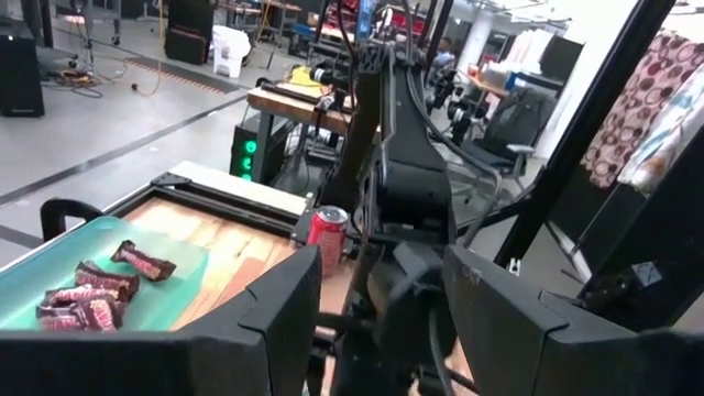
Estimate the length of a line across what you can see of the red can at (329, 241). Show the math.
True size ≈ 6.2 cm
Edges: (308, 238), (343, 244)
Apparent size = √((343 − 308)² + (244 − 238)²) = 36 px
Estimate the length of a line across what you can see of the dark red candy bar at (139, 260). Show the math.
True size ≈ 8.9 cm
Edges: (118, 249), (170, 276)
Apparent size = √((170 − 118)² + (276 − 249)²) = 59 px
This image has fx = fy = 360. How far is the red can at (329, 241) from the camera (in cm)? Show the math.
Distance = focal length × true size / apparent size = 360 × 6.2 / 36 = 62.0 cm
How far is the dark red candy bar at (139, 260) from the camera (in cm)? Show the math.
Distance = focal length × true size / apparent size = 360 × 8.9 / 59 = 54.3 cm
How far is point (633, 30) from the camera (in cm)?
49.9
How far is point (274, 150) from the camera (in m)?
2.174
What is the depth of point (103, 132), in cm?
278.2
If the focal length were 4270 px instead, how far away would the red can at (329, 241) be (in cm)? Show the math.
Distance = focal length × true size / apparent size = 4270 × 6.2 / 36 = 735.4 cm
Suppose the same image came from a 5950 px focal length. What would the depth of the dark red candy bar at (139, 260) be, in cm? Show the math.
Distance = focal length × true size / apparent size = 5950 × 8.9 / 59 = 897.5 cm
